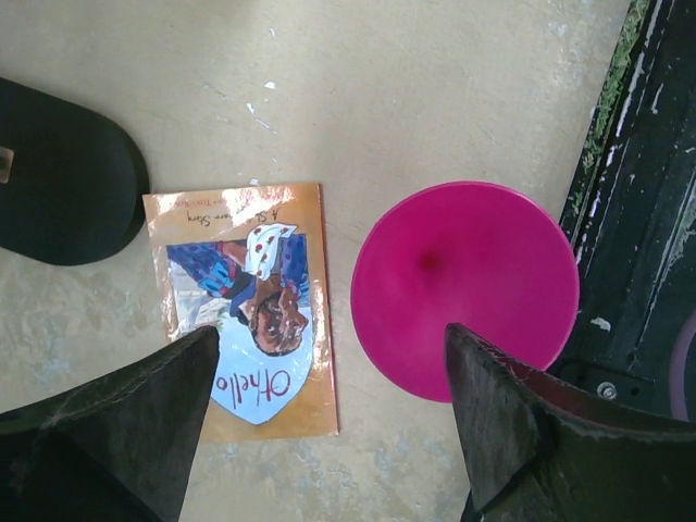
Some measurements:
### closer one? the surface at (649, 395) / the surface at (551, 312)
surface at (551, 312)

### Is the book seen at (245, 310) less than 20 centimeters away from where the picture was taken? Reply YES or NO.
NO

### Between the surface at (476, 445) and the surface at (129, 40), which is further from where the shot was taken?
surface at (129, 40)

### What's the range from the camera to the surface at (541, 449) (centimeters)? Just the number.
7.5

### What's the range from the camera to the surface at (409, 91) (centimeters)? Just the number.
30.5

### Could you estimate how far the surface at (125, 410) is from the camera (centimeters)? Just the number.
8.6

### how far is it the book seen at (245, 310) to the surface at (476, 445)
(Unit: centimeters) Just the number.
24.3

